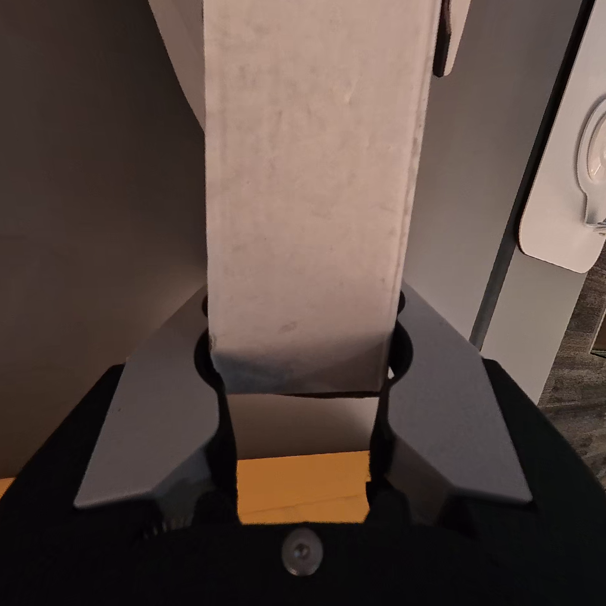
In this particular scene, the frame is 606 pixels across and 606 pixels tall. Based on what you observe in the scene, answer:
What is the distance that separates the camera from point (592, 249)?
37.4 cm

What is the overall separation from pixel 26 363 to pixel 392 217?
0.172m

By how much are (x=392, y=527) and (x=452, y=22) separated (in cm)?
15.9

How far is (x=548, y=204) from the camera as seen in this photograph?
0.314 metres

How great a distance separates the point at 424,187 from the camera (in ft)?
0.802

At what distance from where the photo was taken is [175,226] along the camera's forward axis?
175mm

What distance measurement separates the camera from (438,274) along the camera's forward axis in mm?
275

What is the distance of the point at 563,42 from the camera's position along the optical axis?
273mm

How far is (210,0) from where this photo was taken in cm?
7.4

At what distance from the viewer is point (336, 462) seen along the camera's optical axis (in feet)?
0.829

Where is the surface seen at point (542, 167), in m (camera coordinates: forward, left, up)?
(0.296, -0.205, 0.115)

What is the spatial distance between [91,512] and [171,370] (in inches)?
1.38

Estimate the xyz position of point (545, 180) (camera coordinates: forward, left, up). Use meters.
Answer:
(0.303, -0.213, 0.107)

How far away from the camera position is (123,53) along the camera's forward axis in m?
0.148

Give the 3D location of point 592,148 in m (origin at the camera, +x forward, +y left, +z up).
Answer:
(0.312, -0.262, 0.139)
